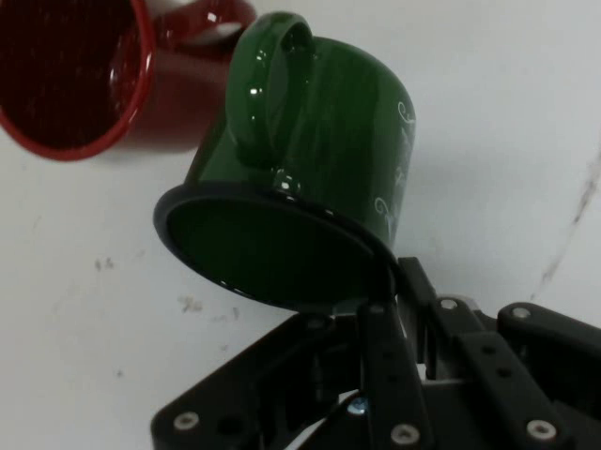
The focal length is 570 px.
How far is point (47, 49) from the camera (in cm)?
30.0
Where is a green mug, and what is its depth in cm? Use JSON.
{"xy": [315, 171], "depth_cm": 17.0}
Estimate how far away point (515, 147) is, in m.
0.274
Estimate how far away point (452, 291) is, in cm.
28.9
